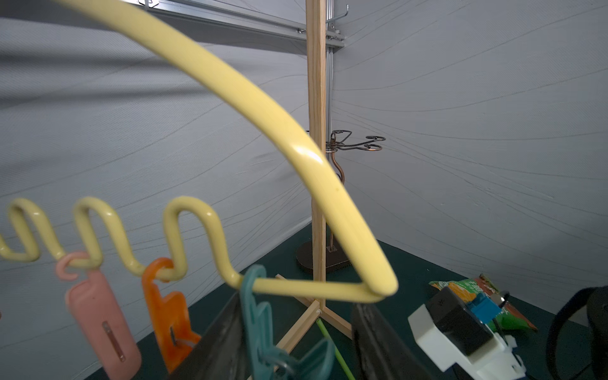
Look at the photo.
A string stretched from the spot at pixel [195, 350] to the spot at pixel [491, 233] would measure 26.9 in.
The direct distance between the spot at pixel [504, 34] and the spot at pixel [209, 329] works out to 25.5 in.
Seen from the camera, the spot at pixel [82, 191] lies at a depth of 13.3 in.
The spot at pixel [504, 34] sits 16.6 in from the camera.
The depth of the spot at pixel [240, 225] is 23.2 in.
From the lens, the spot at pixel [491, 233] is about 20.6 in away.
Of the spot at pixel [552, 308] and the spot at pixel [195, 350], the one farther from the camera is the spot at pixel [552, 308].
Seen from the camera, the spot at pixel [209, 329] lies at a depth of 2.8 in.
